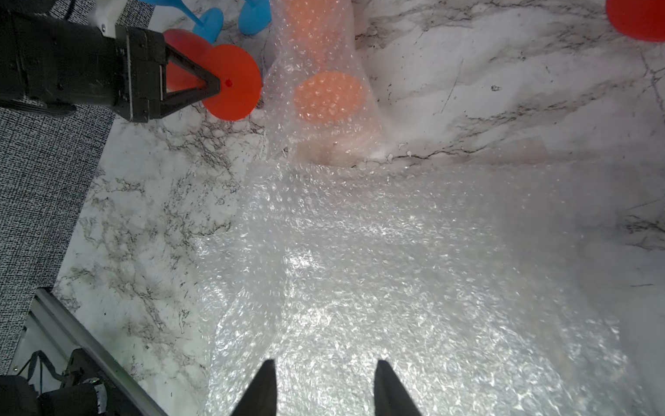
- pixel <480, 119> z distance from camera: 0.27 m
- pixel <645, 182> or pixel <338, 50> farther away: Pixel <338, 50>
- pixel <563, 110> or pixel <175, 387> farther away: Pixel <175, 387>
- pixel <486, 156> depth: 0.26 m
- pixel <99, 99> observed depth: 0.23 m
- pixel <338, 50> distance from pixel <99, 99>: 0.21 m
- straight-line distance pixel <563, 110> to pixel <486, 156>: 0.06 m
